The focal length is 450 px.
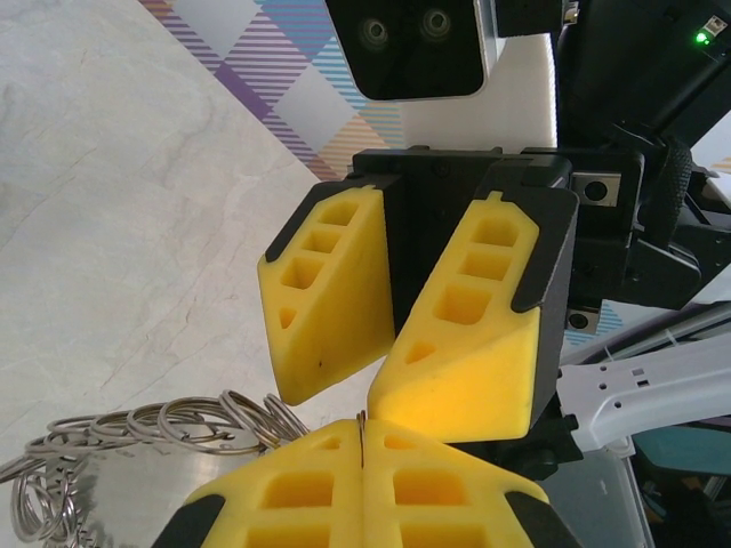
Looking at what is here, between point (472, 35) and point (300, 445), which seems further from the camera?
point (472, 35)

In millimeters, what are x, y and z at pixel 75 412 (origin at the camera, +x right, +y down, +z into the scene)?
(-169, 82, 265)

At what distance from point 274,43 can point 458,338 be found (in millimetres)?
602

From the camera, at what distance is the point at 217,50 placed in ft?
1.982

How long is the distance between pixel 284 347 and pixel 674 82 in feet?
0.554

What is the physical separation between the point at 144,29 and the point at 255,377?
414mm

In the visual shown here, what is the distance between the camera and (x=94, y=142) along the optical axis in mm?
373

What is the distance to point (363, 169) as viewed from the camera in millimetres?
152

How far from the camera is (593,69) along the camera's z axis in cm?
16.8

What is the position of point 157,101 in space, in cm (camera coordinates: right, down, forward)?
(-20.6, -17.8, 45.4)

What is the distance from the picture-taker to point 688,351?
0.368 metres

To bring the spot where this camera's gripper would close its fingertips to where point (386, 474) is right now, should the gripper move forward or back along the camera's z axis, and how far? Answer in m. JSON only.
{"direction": "back", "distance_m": 0.024}

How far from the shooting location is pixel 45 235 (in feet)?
1.000

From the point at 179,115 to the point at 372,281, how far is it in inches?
16.50

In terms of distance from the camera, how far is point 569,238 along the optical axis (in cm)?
10.1

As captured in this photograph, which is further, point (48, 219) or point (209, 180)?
point (209, 180)

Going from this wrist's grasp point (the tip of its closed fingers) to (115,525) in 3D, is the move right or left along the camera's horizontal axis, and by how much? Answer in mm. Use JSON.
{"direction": "left", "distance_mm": 135}

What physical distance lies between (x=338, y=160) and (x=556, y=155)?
0.555m

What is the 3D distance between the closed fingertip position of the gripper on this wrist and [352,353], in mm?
38

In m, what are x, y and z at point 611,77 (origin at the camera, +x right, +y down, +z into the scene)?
(0.094, -0.074, 0.166)

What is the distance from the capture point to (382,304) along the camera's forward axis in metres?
0.142

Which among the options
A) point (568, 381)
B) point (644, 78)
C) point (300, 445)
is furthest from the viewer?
point (568, 381)

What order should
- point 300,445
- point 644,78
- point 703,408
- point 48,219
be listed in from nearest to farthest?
point 300,445
point 644,78
point 48,219
point 703,408

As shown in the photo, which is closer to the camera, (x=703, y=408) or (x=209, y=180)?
(x=703, y=408)

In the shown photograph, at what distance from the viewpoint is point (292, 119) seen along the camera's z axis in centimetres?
63.7

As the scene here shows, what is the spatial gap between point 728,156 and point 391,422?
1.951ft

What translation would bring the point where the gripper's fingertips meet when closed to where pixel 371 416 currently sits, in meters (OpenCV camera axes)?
(0.002, -0.008, -0.005)
